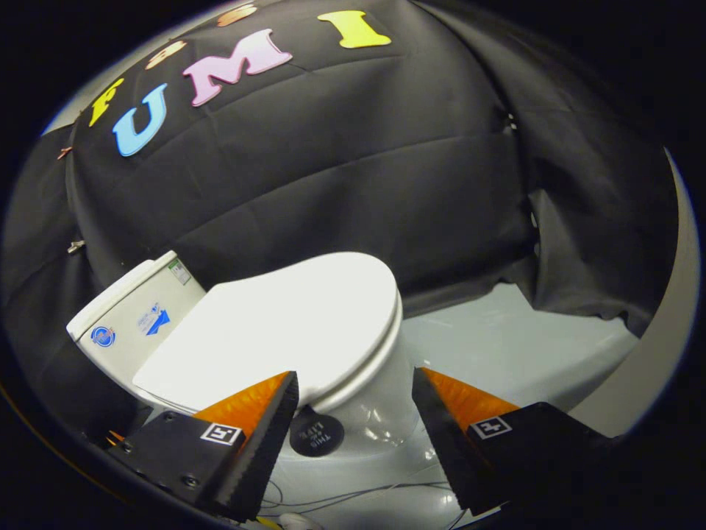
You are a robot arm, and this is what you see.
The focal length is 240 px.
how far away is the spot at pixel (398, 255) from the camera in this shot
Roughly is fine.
about 0.76 m

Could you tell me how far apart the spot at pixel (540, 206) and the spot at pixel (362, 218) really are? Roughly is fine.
about 0.60 m

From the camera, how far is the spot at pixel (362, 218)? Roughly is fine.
about 0.70 m

